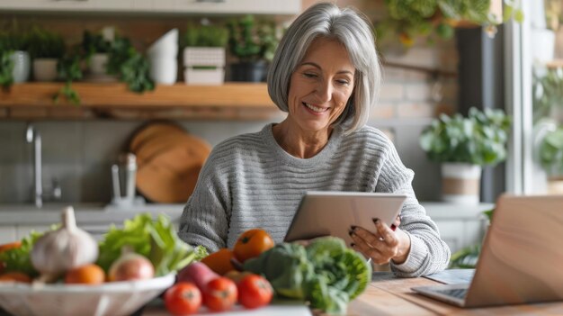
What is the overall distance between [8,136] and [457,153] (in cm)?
220

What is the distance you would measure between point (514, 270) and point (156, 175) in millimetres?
2573

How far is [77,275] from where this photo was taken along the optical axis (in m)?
1.10

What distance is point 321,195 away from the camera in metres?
1.43

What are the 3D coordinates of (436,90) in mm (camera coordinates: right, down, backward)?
(820, -357, -4137)

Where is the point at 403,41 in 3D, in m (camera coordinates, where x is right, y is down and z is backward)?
(0.62, -0.59, -3.96)

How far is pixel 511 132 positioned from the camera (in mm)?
3914

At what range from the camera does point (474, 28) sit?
13.2 ft

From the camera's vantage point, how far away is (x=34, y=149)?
3.85 metres

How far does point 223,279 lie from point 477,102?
3035 millimetres

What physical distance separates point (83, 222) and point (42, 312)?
2314mm

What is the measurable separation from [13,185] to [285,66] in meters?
2.26

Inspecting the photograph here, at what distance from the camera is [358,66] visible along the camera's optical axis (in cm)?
206

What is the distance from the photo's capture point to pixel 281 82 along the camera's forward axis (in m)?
2.13

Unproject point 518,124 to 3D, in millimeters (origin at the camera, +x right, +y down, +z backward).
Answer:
(1183, -166, -3908)

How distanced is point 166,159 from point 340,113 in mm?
1756

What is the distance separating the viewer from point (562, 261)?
145cm

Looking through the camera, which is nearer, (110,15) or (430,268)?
(430,268)

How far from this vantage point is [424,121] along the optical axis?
13.4ft

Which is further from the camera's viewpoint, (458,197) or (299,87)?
(458,197)
